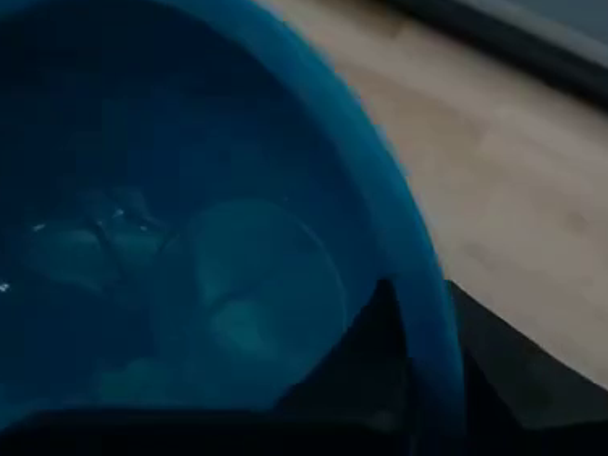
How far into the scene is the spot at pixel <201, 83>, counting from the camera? Around 12.2 cm
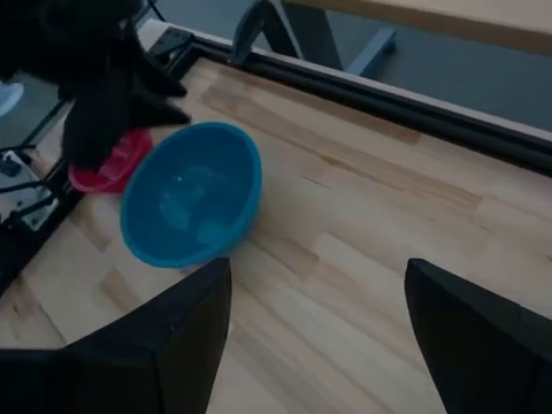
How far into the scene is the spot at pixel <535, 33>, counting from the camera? Around 32.1 cm
